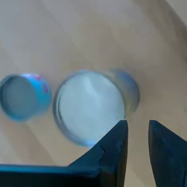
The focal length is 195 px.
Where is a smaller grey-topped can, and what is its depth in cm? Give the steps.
Position in the image: (20, 97)
Edges: (22, 74), (26, 119)
Size in pixels = √((26 − 22)² + (119 − 74)²) = 45 px
Actual size ≈ 6.2 cm
Distance = focal length × actual size / size in pixels = 195 × 6.2 / 45 = 26.9 cm
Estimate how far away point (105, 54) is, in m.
0.259
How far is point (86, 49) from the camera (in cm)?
26.4
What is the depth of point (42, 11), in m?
0.271
